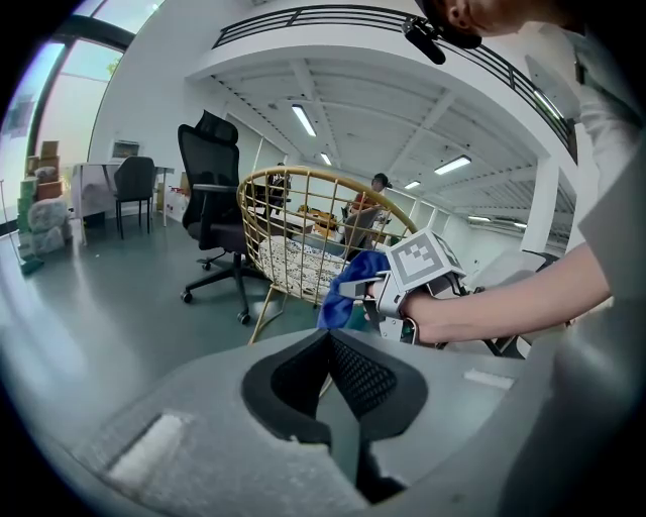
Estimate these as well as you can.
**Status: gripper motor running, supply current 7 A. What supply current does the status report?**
The status reports a supply current of 7 A.

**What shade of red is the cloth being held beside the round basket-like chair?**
Blue

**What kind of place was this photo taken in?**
It was taken in a large indoor room with white walls, a smooth floor and a railed upper level.

**Nearer to camera: point (x=415, y=278), or the cloth @ (x=335, y=309)?**
Point (x=415, y=278)

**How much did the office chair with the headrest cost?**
I can't tell what the chair cost from the photo.

